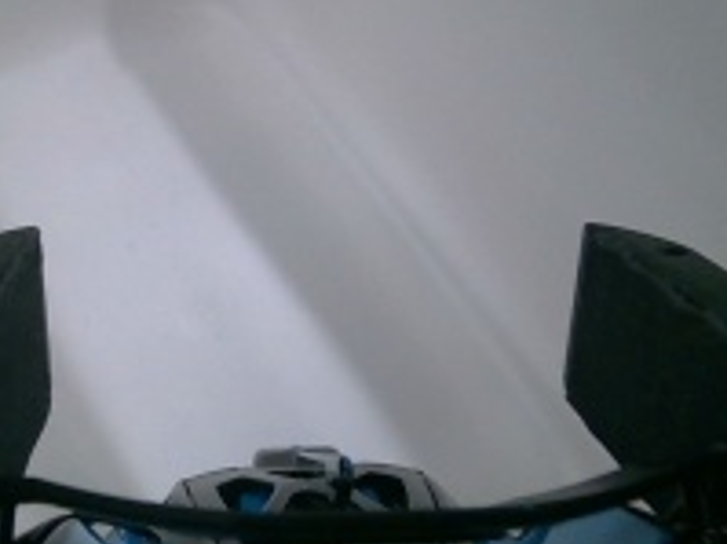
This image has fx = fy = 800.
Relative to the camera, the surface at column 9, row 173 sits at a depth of 25 centimetres.
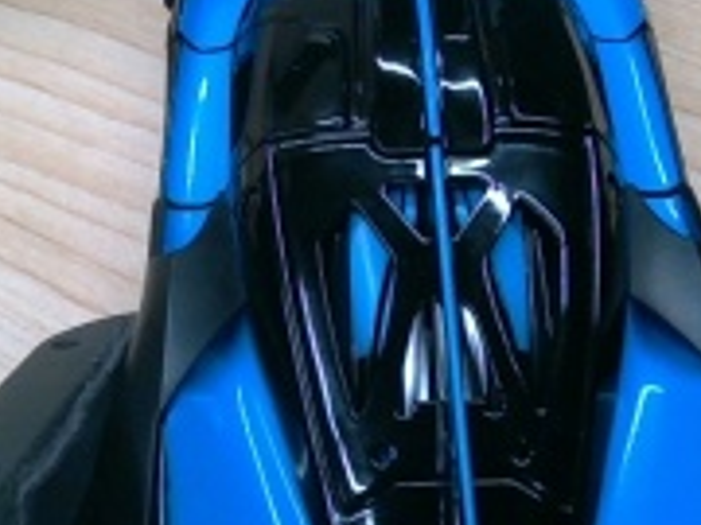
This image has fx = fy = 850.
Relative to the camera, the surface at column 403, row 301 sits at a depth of 8 centimetres.
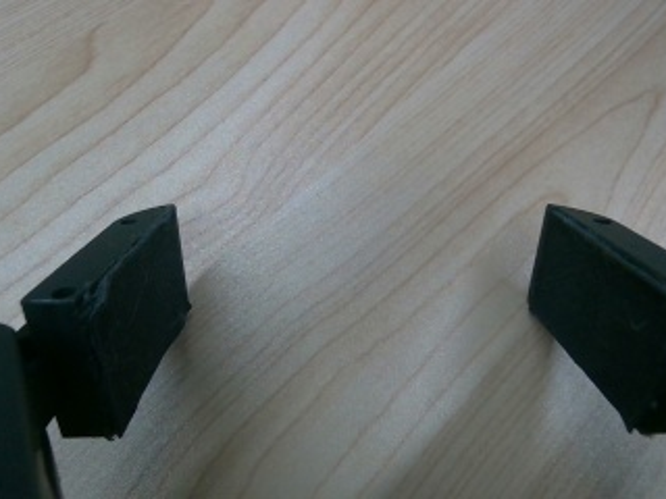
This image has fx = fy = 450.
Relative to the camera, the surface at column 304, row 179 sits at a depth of 12 centimetres.
